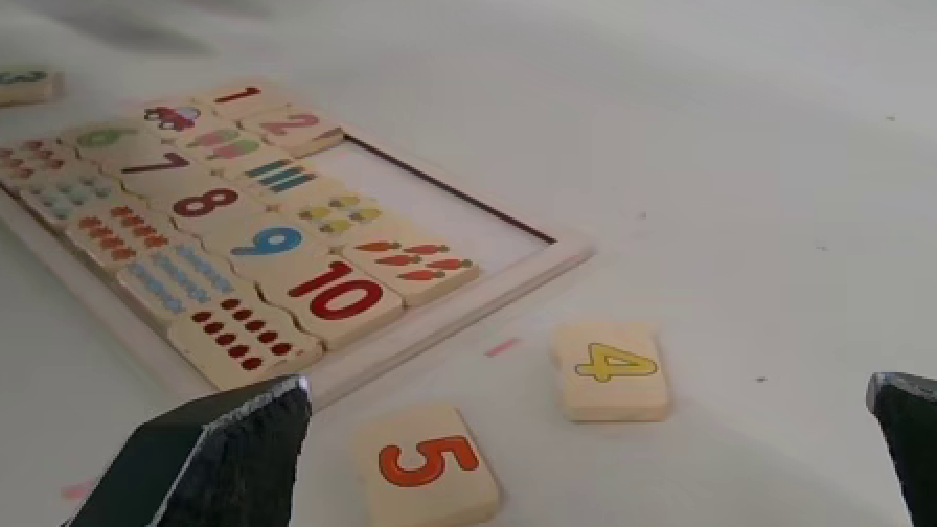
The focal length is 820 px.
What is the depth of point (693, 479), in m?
0.184
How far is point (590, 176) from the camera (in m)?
0.298
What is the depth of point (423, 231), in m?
0.260
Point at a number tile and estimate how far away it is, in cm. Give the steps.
Pixel: (431, 486)
Edges: (365, 490), (481, 453)
Size in pixels = sqrt((481 - 365)^2 + (490 - 453)^2) = 122 px
Real size: about 2.7 cm
Distance = focal length * real size / size in pixels = 820 * 2.7 / 122 = 18.1 cm
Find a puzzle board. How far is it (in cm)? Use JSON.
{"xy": [249, 241], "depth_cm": 25.4}
